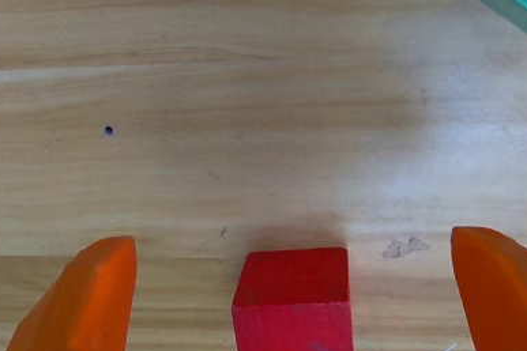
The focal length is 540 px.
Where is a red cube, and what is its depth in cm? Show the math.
Position in the image: (293, 317)
Opposite edges: (233, 323), (352, 317)
Apparent size = √((352 - 233)² + (323 - 317)²) = 119 px
True size ≈ 4.0 cm
Depth = focal length × true size / apparent size = 540 × 4.0 / 119 = 18.2 cm
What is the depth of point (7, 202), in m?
0.222
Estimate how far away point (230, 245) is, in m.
0.217
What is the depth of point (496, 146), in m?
0.188
